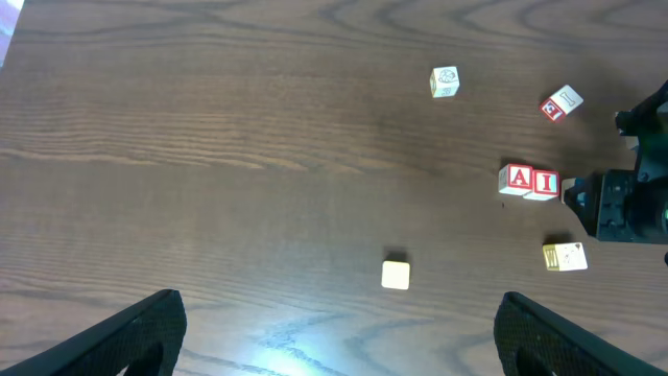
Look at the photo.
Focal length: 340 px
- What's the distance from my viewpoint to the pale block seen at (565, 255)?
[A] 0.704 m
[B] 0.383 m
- [B]
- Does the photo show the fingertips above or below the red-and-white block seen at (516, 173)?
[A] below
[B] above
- [A]
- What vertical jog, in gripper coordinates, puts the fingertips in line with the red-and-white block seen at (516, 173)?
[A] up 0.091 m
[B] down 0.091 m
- [B]
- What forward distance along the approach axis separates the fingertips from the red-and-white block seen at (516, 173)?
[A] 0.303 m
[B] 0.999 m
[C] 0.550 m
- [A]
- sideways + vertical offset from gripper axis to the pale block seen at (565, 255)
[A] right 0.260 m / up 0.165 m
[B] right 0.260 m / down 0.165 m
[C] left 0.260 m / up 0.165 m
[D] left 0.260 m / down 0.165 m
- [B]
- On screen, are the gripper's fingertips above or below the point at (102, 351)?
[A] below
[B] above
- [B]
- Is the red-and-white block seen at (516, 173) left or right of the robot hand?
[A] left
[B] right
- [B]
